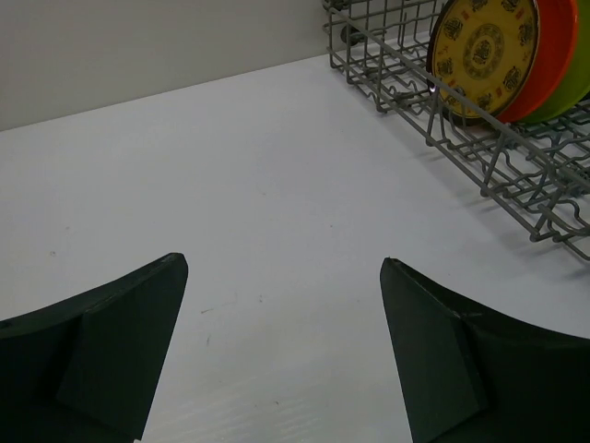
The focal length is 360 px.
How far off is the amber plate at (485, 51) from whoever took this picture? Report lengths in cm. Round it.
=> Approx. 39 centimetres.
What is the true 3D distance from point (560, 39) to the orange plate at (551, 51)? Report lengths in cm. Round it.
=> Approx. 1 centimetre.
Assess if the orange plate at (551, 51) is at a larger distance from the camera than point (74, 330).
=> Yes.
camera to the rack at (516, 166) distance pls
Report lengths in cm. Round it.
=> Approx. 37 centimetres.
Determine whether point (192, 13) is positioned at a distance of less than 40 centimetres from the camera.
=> No.
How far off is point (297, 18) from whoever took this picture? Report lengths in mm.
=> Approx. 538 millimetres.
